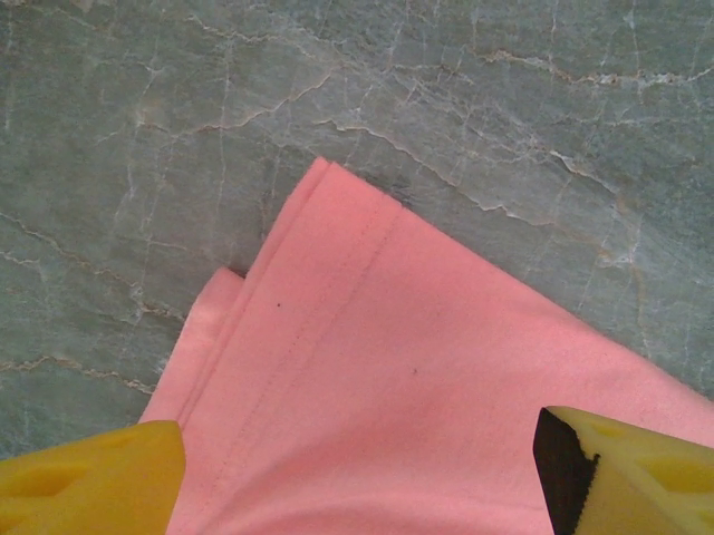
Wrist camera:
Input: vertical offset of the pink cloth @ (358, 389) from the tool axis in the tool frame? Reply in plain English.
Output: Shift 0.9 inches down.
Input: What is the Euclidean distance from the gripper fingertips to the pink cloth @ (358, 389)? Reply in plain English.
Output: I'd put it at 1.8 inches.
